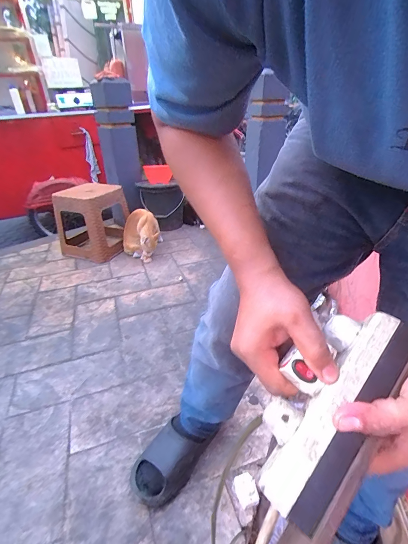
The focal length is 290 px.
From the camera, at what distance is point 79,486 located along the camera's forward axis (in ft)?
2.253

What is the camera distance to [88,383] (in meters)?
0.962

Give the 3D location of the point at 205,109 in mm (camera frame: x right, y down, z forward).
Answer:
(2, -165, 298)

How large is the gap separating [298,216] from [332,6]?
9.61 inches

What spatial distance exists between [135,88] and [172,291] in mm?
1775

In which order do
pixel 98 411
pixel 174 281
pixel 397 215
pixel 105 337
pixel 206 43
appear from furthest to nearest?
pixel 174 281 → pixel 105 337 → pixel 98 411 → pixel 397 215 → pixel 206 43

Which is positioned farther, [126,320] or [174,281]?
[174,281]

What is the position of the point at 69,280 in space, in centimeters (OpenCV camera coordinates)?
(-72.1, 4.7, 158.1)

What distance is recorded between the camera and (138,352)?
1073mm

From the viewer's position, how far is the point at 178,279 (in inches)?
61.13

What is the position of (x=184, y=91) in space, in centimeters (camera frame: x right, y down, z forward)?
(-1.9, -16.9, 27.6)

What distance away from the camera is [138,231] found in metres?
1.720

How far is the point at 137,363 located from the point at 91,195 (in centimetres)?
103.3

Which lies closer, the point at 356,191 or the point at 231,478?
the point at 356,191

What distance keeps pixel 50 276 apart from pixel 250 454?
1.387 metres

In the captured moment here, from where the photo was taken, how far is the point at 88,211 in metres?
1.628

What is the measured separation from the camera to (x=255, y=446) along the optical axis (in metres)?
0.761

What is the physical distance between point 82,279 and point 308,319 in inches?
59.61

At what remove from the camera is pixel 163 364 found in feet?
3.360

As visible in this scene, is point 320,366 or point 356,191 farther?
point 356,191

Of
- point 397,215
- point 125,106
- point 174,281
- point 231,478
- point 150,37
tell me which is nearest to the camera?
point 150,37

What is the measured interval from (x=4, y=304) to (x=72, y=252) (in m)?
0.549

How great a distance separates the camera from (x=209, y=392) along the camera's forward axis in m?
0.596
